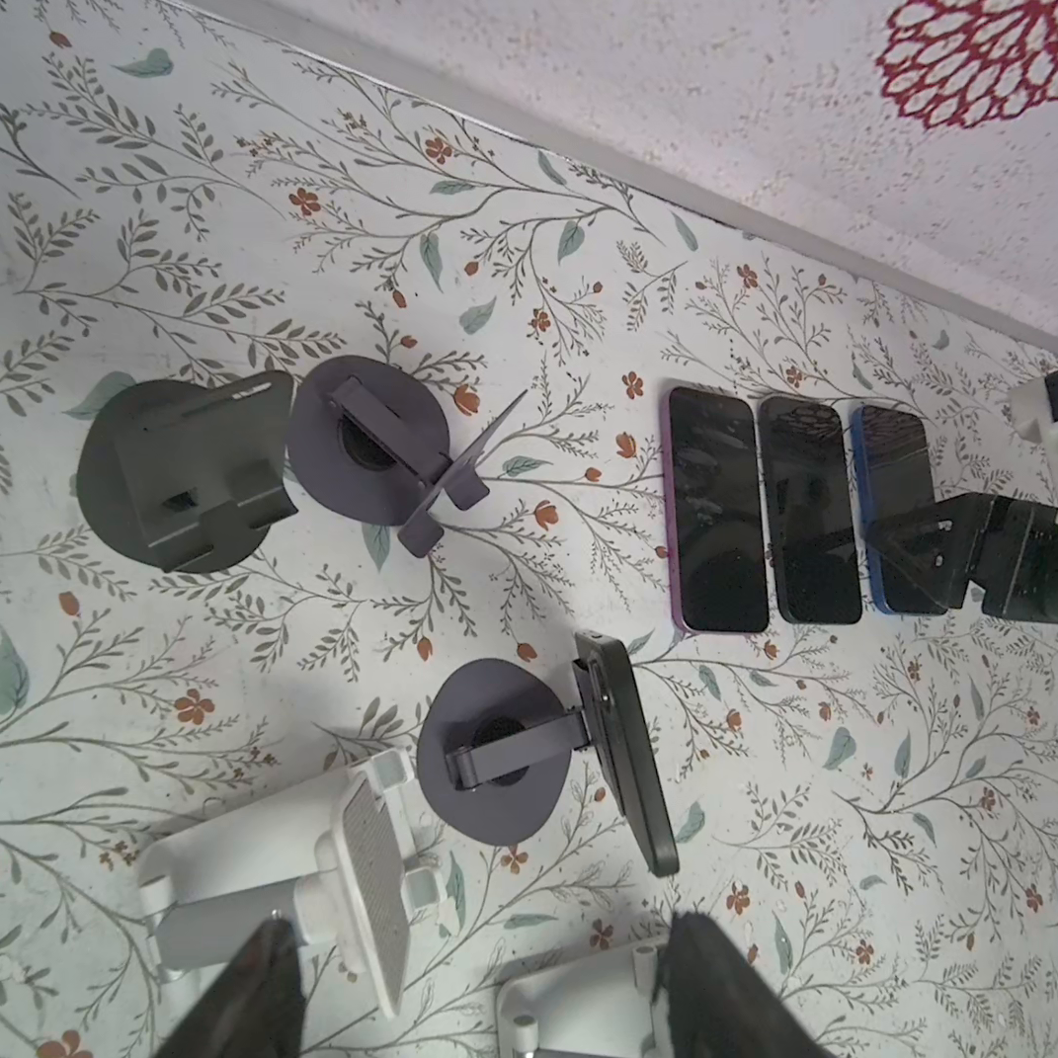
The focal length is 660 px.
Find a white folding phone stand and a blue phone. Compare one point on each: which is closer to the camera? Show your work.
White folding phone stand: at (328, 850), depth ~ 21.7 cm
Blue phone: at (888, 435), depth ~ 49.9 cm
Compare the depths: 21.7 < 49.9
Closer to the camera: white folding phone stand
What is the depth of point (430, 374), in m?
0.362
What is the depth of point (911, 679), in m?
0.474
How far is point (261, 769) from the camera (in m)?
0.293
